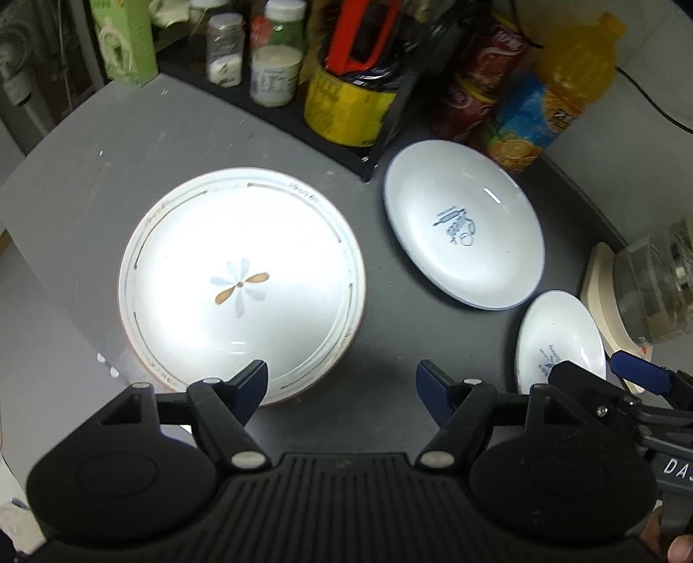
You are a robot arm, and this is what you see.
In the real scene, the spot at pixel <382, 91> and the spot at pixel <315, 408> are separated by 0.273 meters, point to point.
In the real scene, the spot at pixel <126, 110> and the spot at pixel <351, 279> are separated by 0.354 meters, point to point.
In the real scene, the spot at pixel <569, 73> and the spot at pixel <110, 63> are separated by 0.556 meters, point to point.
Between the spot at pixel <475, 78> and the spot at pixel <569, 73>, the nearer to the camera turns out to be the spot at pixel <569, 73>.
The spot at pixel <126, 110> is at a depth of 0.297 meters.
